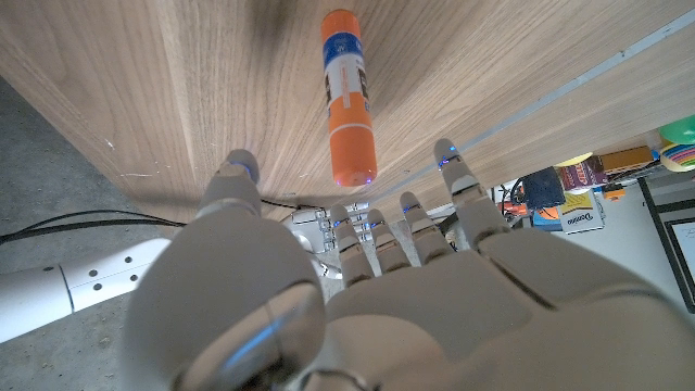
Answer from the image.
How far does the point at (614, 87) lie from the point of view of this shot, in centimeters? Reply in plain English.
The distance from the camera to the point at (614, 87) is 26.1 centimeters.
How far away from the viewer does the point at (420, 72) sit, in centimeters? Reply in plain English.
The range from the camera to the point at (420, 72) is 21.3 centimeters.
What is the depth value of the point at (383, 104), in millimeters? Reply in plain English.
The point at (383, 104) has a depth from the camera of 250 millimeters.
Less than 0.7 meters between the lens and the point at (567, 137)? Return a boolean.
true
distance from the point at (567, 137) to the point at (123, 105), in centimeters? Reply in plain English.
The distance from the point at (567, 137) to the point at (123, 105) is 55.5 centimeters.
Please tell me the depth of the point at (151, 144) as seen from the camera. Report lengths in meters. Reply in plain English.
Along the camera's viewing axis, the point at (151, 144) is 0.277 meters out.
